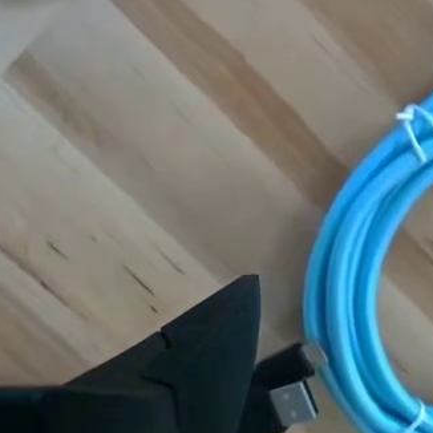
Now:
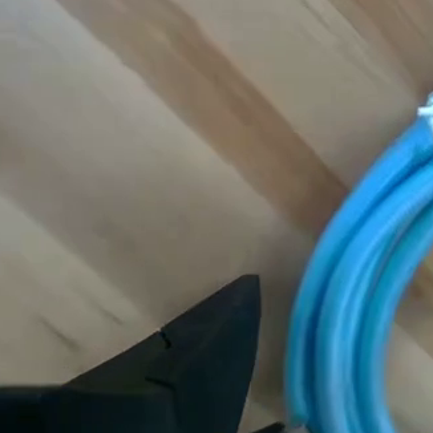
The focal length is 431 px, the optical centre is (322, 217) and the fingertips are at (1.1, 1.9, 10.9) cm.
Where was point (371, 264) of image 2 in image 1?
[365, 225]
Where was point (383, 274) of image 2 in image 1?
[373, 234]
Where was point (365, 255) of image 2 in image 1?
[361, 219]
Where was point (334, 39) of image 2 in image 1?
[339, 67]
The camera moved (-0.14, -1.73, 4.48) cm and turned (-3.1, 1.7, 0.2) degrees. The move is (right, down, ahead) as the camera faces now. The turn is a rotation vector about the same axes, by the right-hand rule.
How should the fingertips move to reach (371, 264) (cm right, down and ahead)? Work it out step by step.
Match in image 1: (365, 225)
Lens distortion: small
With the camera's turn undone = (365, 225) rotated by (3.1, -1.7, -0.2) degrees = (352, 202)
Parallax in y = 202 - 264 = -62 px
Pixels from centre = 202 - 217 = -15 px
Depth = (focal length · move down - pixels from centre · move ahead) / parallax = (431 · (-1.73) - (-15) · 4.48) / (-62) = (-745.63 - (-67.2)) / (-62) = -678.43 / (-62) = 10.9 cm
Right of the camera = (x - centre x) · depth / focal length = (371 - 322) · 10.9 / 431 = 1.2 cm
Down from the camera = (y - centre y) · depth / focal length = (264 - 217) · 10.9 / 431 = 1.2 cm
From the fingertips = (right, down, depth) - fingertips = (1.2, 1.2, 10.9) - (1.1, 1.9, 10.9) = (0.1, -0.7, 0.0) cm
Would closing now pinch that exact spot? yes
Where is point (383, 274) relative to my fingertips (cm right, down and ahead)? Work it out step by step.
Match in image 1: (373, 234)
Lens distortion: small
With the camera's turn undone = (373, 234) rotated by (3.1, -1.7, -0.2) degrees = (360, 210)
Parallax in y = 210 - 274 = -64 px
Pixels from centre = 210 - 217 = -7 px
Depth = (focal length · move down - pixels from centre · move ahead) / parallax = (431 · (-1.73) - (-7) · 4.48) / (-64) = (-745.63 - (-31.36)) / (-64) = -714.27 / (-64) = 11.2 cm
Right of the camera = (x - centre x) · depth / focal length = (383 - 322) · 11.2 / 431 = 1.6 cm
Down from the camera = (y - centre y) · depth / focal length = (274 - 217) · 11.2 / 431 = 1.5 cm
From the fingertips = (right, down, depth) - fingertips = (1.6, 1.5, 11.2) - (1.1, 1.9, 10.9) = (0.5, -0.4, 0.3) cm
Would closing now pinch that exact spot? yes
